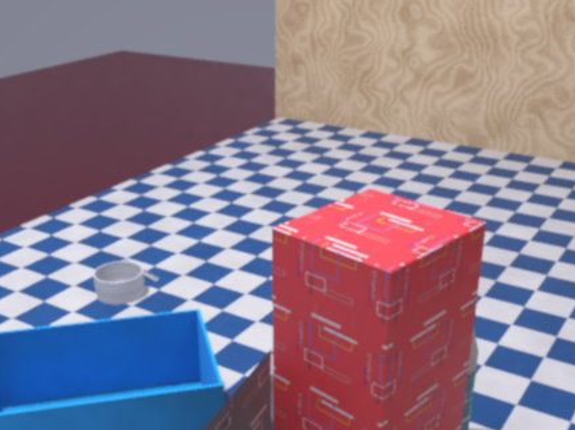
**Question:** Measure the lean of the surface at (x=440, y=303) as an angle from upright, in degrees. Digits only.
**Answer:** 0

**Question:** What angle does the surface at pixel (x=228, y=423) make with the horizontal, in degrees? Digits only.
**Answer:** 90

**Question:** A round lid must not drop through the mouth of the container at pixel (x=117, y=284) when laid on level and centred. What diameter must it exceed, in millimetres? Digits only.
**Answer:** 56

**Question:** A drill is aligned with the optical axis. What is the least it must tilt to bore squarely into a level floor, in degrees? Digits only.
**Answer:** 68

